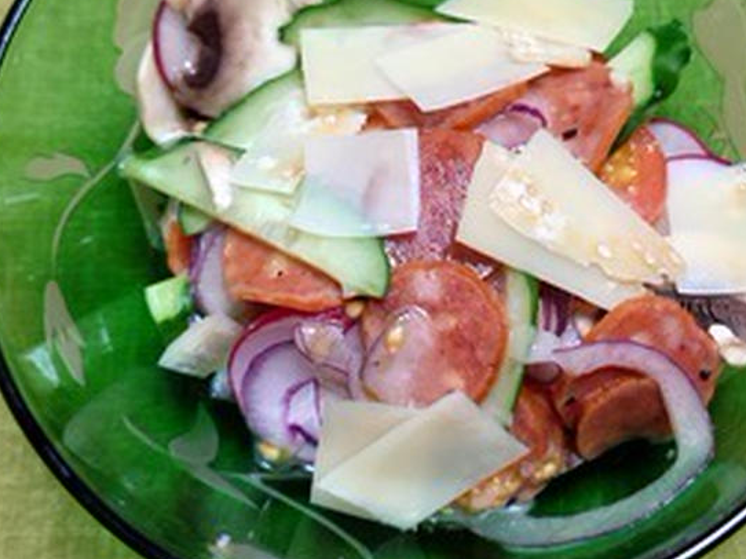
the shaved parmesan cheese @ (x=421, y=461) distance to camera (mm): 492
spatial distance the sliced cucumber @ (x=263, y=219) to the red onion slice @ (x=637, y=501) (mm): 105
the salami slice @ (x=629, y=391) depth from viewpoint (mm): 500
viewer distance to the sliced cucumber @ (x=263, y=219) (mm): 515
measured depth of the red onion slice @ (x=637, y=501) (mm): 510
